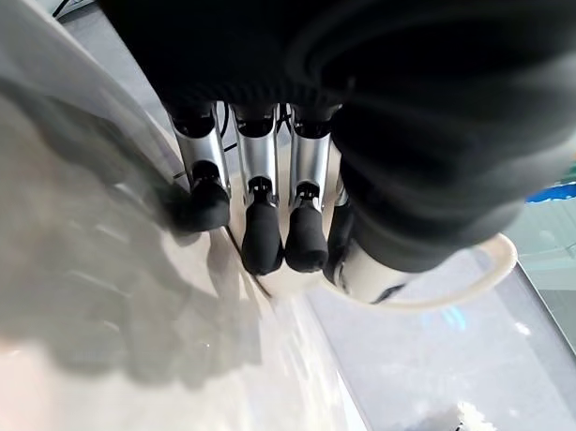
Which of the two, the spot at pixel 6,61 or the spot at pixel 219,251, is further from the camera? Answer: spot at pixel 219,251
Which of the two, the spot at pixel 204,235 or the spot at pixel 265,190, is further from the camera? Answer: spot at pixel 265,190
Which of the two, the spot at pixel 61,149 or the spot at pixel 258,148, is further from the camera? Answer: spot at pixel 258,148
